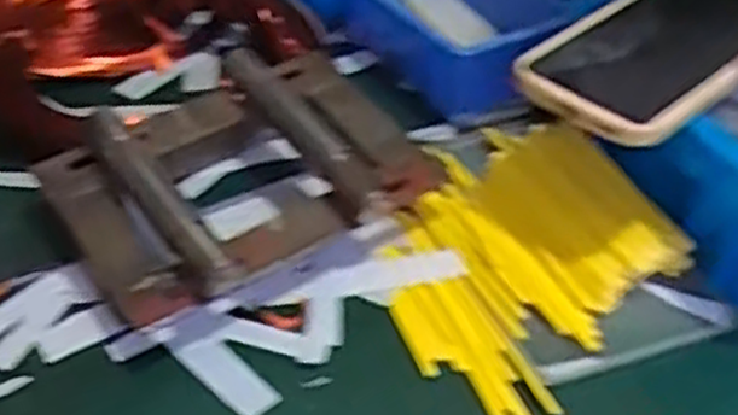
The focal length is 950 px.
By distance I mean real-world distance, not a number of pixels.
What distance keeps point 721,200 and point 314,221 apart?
0.203m

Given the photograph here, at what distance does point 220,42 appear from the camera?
0.687m

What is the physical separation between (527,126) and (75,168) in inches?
11.24

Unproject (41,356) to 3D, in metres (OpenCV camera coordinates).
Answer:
(-0.168, 0.077, 0.472)

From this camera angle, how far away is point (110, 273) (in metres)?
0.477

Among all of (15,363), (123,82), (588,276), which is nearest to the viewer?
(15,363)

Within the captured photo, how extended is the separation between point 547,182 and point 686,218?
0.080 m

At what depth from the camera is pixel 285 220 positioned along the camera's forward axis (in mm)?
503

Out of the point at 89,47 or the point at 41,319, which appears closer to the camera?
the point at 41,319

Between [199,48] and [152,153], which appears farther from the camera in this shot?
[199,48]

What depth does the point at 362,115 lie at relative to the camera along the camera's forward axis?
0.567 meters

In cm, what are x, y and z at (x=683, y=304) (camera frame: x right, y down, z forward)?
(16.0, 5.0, 51.6)

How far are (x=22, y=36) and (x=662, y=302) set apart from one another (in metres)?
0.420

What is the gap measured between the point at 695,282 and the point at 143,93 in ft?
1.175

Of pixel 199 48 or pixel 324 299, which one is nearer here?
pixel 324 299

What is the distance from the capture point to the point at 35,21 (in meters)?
0.630

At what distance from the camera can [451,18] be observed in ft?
2.387

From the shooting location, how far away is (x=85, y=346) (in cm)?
47.5

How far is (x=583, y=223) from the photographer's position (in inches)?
22.19

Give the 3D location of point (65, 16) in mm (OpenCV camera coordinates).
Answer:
(-212, -135, 643)

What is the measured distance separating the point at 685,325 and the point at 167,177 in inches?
11.52

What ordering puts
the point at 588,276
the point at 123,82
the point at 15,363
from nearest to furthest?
the point at 15,363, the point at 588,276, the point at 123,82

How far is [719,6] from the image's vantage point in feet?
1.821
